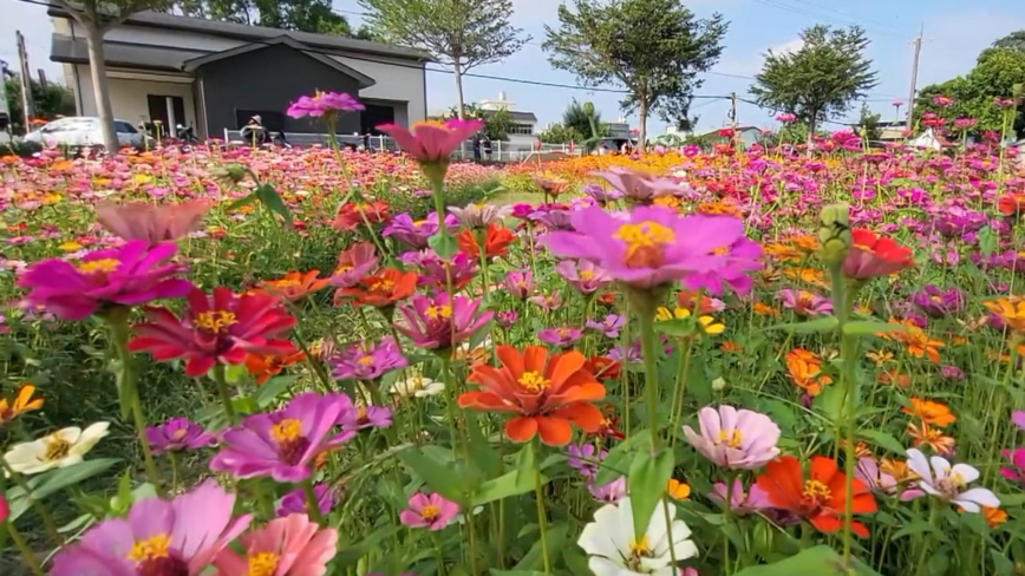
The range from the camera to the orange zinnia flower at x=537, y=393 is 14 in.
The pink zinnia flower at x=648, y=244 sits 12 in from the camera.
